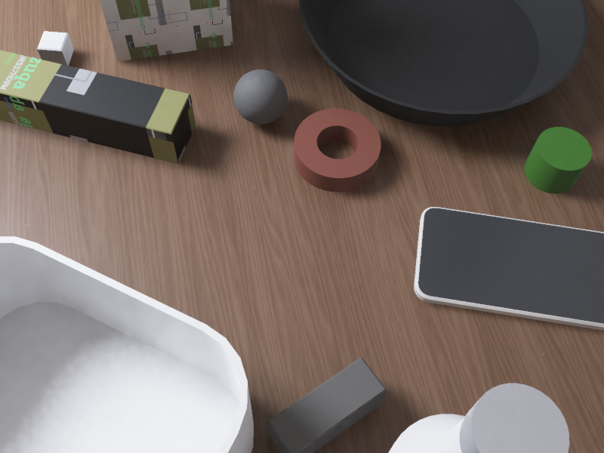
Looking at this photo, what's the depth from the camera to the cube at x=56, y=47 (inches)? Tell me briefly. Around 22.4 in.
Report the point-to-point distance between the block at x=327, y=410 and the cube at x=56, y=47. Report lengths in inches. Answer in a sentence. That's roughly 14.7 in.
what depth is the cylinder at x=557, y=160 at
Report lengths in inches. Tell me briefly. 20.1 in from the camera.
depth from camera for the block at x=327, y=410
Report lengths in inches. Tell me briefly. Roughly 16.2 in.
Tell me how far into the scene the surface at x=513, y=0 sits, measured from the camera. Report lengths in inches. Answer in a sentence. It's roughly 25.0 in from the lens.
